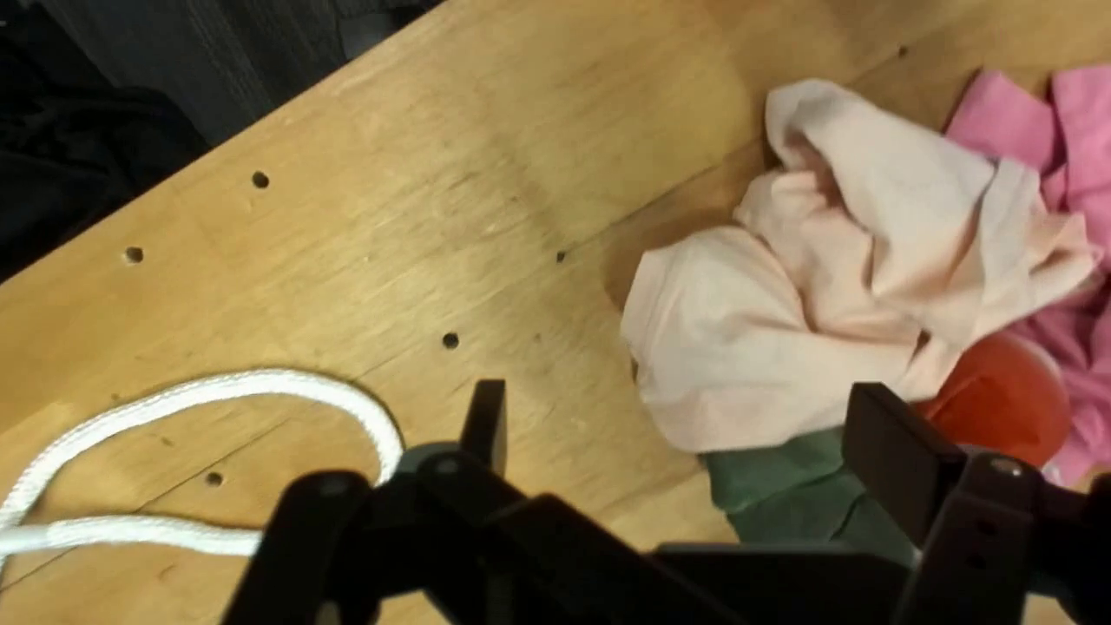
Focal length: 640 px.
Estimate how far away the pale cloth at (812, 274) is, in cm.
29.3
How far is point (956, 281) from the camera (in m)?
0.281
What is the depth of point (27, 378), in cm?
35.7
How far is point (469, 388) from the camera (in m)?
0.368
